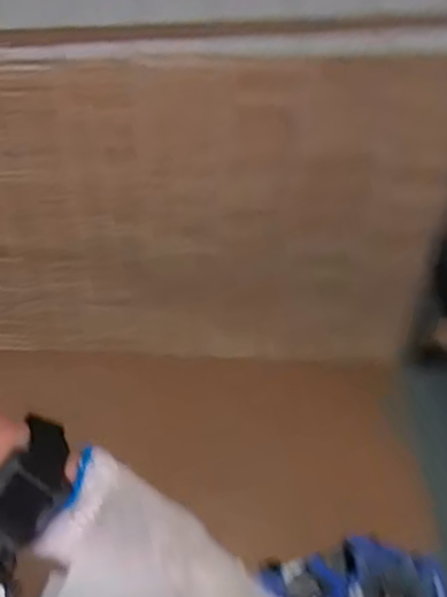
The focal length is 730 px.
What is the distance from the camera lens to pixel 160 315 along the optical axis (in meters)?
1.424

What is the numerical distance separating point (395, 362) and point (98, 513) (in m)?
1.197

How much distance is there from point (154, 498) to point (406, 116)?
92.6cm

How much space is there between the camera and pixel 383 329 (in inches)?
56.51

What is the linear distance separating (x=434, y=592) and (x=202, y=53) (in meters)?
0.838

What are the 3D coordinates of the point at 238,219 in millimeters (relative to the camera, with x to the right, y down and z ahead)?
(23, -136, 1285)

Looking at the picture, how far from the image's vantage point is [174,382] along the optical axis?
4.760ft

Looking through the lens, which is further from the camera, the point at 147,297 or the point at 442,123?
the point at 147,297

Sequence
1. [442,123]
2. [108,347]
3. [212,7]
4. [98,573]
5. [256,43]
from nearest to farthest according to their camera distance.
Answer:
[98,573] < [256,43] < [442,123] < [212,7] < [108,347]

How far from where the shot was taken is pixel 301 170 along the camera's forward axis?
121.5 centimetres

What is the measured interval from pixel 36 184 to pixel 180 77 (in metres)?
0.302

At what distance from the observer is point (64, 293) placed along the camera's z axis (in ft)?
4.401

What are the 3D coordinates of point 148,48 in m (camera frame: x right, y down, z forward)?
(-0.109, -0.356, 1.065)

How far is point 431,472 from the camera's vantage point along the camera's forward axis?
150.4cm

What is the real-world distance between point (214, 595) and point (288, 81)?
34.96 inches

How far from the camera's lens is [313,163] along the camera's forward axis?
47.32 inches

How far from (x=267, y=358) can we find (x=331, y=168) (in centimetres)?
43.0

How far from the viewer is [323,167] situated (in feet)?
3.968

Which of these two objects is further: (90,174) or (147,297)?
(147,297)

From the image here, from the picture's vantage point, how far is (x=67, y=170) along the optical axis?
1163 mm

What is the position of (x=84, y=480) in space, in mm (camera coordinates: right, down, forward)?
(-66, 86, 337)

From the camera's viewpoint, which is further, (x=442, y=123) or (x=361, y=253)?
(x=361, y=253)

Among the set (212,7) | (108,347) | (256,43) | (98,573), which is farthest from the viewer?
(108,347)
